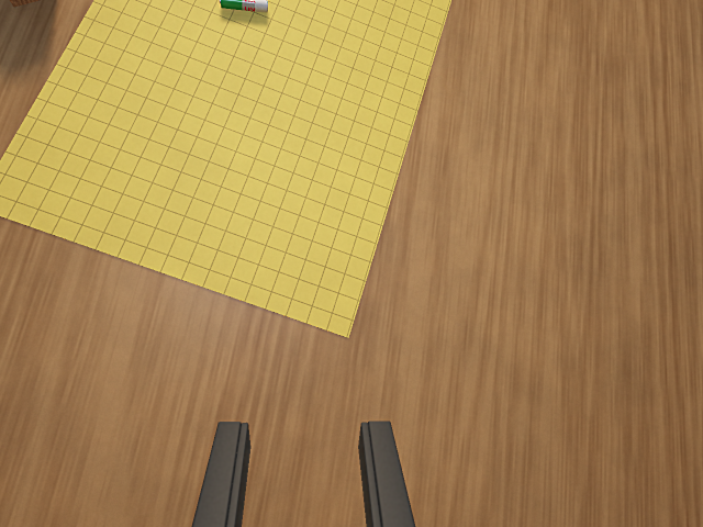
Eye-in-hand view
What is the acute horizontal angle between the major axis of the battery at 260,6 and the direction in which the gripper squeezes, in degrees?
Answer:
1 degree
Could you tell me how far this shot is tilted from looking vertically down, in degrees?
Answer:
19 degrees
